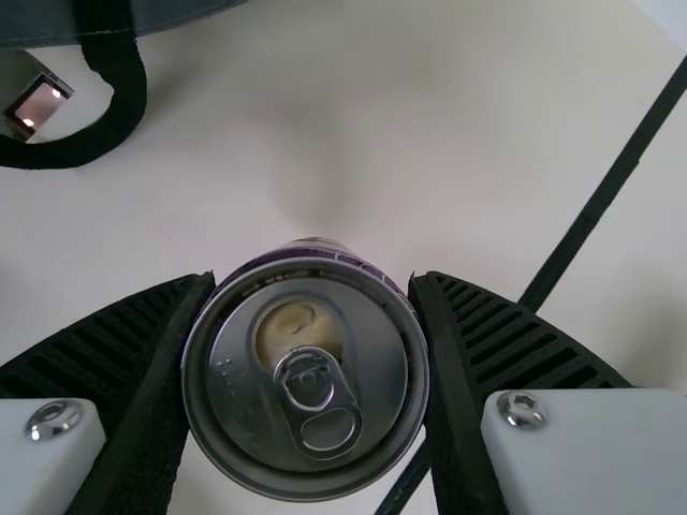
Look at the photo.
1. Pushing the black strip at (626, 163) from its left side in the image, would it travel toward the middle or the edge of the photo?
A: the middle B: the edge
B: the edge
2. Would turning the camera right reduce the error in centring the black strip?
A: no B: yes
B: yes
